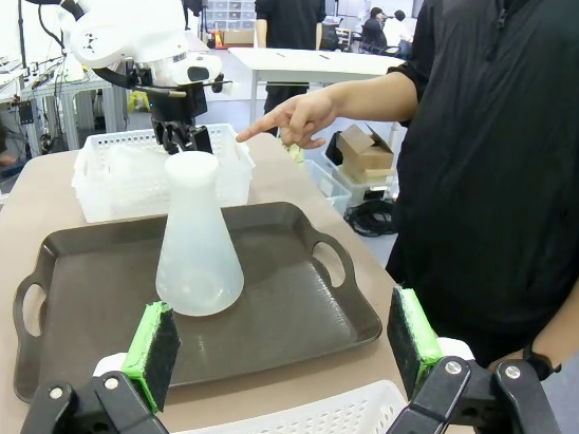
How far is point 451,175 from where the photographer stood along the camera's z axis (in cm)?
46.7

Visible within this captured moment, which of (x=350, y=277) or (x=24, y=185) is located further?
(x=24, y=185)

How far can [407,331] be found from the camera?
0.389ft

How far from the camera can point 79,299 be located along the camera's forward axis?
0.467 metres

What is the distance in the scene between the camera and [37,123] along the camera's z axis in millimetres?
2379

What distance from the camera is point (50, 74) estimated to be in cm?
214.9

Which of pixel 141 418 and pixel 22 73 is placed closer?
pixel 141 418

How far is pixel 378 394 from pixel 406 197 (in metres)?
0.325

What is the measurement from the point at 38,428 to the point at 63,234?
56.8 centimetres

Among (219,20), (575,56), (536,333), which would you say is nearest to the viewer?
(575,56)

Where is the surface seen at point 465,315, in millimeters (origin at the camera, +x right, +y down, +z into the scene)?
(249, 137, 494)

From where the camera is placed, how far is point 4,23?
1791 millimetres

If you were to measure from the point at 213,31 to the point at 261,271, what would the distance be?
599.8cm

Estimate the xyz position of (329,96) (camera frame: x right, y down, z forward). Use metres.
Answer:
(0.063, -0.189, 0.584)

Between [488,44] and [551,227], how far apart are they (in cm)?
22.5

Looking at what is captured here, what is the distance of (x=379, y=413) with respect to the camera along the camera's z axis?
31.7 centimetres

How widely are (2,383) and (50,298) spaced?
16.0cm

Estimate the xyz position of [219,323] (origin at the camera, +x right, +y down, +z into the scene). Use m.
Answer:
(-0.085, 0.131, 0.456)

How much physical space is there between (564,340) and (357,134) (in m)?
1.970

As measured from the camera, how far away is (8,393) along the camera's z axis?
1.034ft

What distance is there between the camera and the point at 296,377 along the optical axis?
15.64 inches

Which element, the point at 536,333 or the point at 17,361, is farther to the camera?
the point at 536,333

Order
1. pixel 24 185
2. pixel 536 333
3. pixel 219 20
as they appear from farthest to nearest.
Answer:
pixel 219 20
pixel 24 185
pixel 536 333
